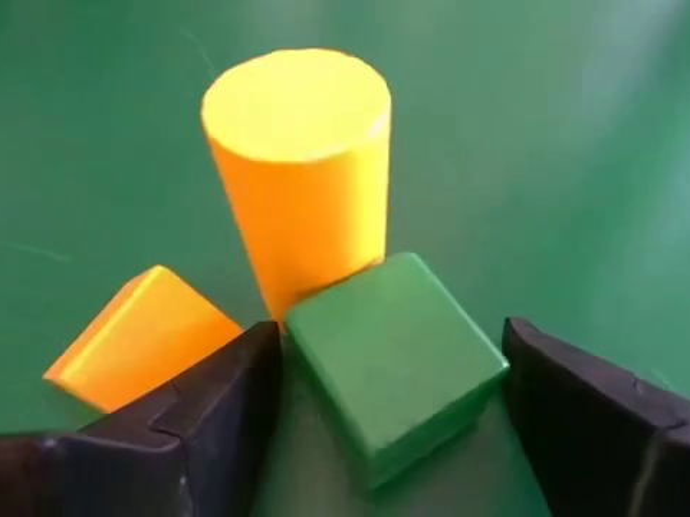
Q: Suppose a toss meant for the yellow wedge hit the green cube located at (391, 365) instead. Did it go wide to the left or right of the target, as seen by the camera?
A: Right.
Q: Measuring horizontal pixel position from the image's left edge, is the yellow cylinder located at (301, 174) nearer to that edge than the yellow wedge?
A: No.
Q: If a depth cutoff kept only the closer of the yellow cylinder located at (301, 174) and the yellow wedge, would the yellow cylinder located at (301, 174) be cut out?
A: No.
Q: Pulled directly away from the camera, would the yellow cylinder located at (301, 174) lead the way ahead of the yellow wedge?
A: No.
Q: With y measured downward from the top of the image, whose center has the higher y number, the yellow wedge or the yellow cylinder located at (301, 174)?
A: The yellow wedge.
